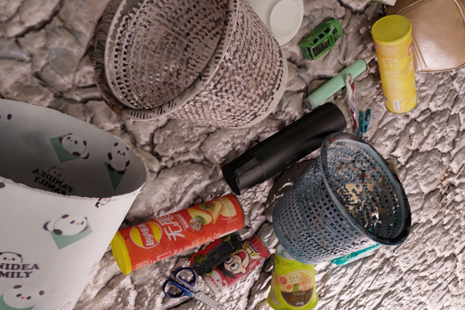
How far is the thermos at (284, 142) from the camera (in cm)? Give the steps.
Edge pixels: (227, 183), (342, 113)
Physical size across the view ≈ 24.4 cm
Size in the image = √((342 - 227)² + (183 - 113)²) = 135 px
Focal length ≈ 480 px
Distance from the camera = focal length · physical size / size in the image = 480 · 24.4 / 135 = 86.8 cm
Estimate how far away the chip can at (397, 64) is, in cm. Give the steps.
Edge pixels: (390, 15), (397, 113)
Physical size across the view ≈ 19.4 cm
Size in the image = √((397 - 390)² + (113 - 15)²) = 98 px
Distance from the camera = focal length · physical size / size in the image = 480 · 19.4 / 98 = 95.0 cm
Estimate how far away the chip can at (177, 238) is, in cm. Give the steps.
Edge pixels: (113, 256), (241, 205)
Physical size across the view ≈ 23.1 cm
Size in the image = √((241 - 113)² + (256 - 205)²) = 138 px
Distance from the camera = focal length · physical size / size in the image = 480 · 23.1 / 138 = 80.3 cm
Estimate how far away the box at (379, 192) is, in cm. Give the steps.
Edge pixels: (374, 160), (379, 225)
Physical size across the view ≈ 15.2 cm
Size in the image = √((379 - 374)² + (225 - 160)²) = 65 px
Distance from the camera = focal length · physical size / size in the image = 480 · 15.2 / 65 = 112.2 cm
